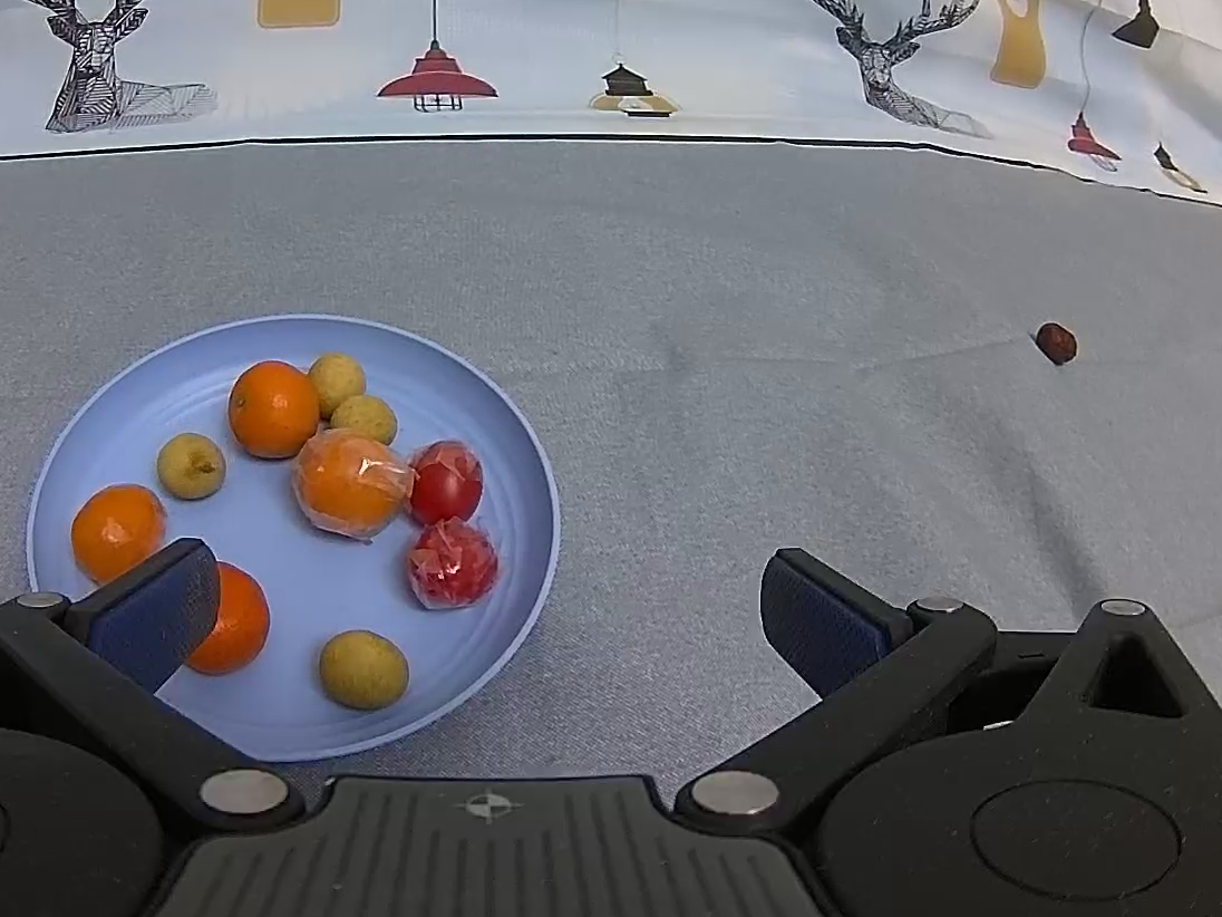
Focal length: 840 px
<question>A person stands in front of the camera, facing it. Which of their hands, left or right, is farther from the blue plate at (322, 585)?</question>
<answer>Left.</answer>
<question>Is the pixel column number of the blue plate at (322, 585) higher than that of the image's centre column?</question>
<answer>No.</answer>
<question>If the small yellow fruit at (193, 470) and the red fruit at (453, 565) were packed into a tray keeping their left-to-right order from the photo, which end would the red fruit at (453, 565) go in, right or left?</question>
<answer>Right.</answer>
<question>Which way should the wrist shift in the image, left or right, to go from hovering above the small yellow fruit at (193, 470) to hovering above the red fruit at (453, 565)?</question>
<answer>Right.</answer>
